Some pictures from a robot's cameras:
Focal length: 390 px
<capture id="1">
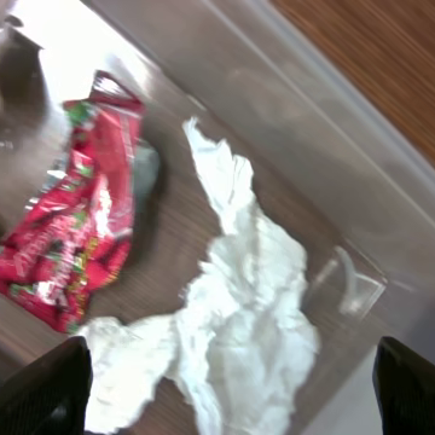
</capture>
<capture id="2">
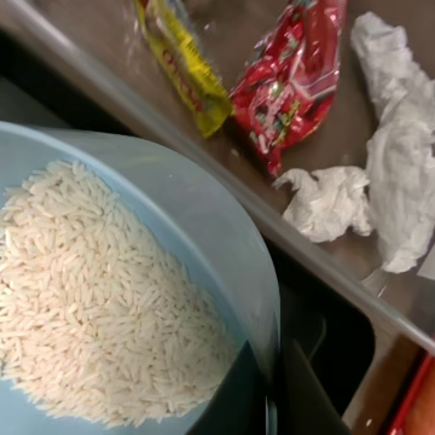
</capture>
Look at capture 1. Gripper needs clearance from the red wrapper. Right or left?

Right.

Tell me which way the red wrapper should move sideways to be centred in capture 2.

Left.

